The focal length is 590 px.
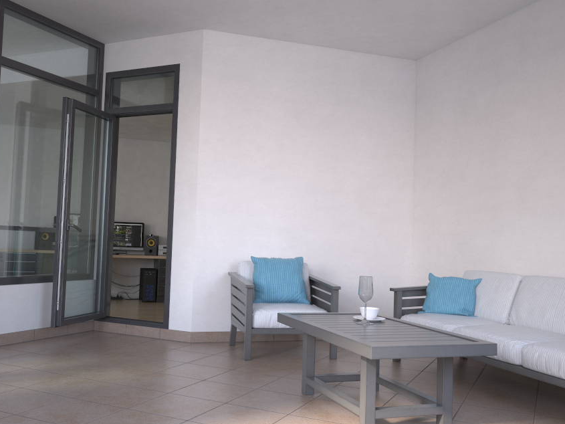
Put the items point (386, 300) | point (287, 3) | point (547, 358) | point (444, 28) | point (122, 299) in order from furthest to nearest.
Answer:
point (122, 299)
point (386, 300)
point (444, 28)
point (287, 3)
point (547, 358)

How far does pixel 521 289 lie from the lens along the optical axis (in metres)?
4.42

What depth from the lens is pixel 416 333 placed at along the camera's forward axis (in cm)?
329

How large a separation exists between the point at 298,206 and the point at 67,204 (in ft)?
7.00

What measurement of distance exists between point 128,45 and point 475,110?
3.39m

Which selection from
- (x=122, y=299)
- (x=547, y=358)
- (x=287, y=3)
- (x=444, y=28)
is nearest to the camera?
(x=547, y=358)

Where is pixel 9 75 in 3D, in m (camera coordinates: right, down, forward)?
(-2.32, -1.16, 4.95)

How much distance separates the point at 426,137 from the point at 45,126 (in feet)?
12.1

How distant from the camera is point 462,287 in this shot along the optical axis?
15.8ft

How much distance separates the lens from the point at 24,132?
510 centimetres

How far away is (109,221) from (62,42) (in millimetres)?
1756

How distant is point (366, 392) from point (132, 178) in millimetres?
7707

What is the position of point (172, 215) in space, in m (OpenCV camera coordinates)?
(-1.03, 0.03, 5.52)

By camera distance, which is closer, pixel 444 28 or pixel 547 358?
pixel 547 358

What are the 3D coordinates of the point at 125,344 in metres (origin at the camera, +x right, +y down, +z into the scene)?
(-1.37, 1.16, 5.14)

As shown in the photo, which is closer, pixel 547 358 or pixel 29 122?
pixel 547 358

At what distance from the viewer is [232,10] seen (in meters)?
5.04

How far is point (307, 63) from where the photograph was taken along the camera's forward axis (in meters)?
5.86

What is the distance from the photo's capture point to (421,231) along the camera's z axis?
19.9 ft

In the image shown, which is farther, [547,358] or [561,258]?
[561,258]

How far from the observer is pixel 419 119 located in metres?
6.19

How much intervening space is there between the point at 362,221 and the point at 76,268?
2.80 meters

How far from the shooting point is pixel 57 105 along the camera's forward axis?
5.45 metres
